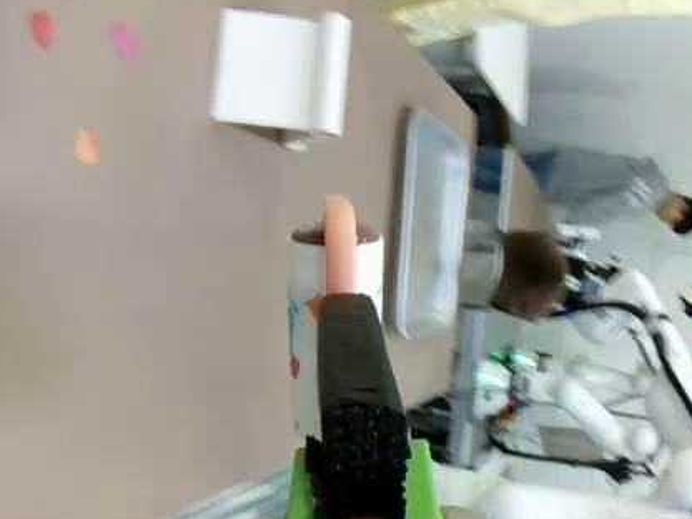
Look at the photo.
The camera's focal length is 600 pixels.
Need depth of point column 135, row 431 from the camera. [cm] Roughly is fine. 45 cm
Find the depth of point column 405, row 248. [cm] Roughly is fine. 91 cm
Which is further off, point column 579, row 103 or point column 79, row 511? point column 579, row 103
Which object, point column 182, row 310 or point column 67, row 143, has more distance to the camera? point column 182, row 310
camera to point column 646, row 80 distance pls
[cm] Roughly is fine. 343 cm
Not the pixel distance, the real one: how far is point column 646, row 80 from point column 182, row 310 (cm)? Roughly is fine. 378 cm
